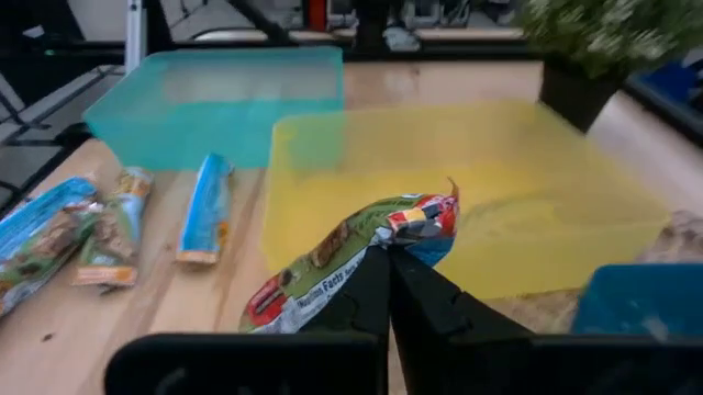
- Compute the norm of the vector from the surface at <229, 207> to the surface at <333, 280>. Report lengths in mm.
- Around 238 mm.
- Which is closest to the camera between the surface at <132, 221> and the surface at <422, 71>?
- The surface at <132, 221>.
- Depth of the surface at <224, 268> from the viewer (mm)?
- Around 280 mm.
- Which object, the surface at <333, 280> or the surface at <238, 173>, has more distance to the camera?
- The surface at <238, 173>.
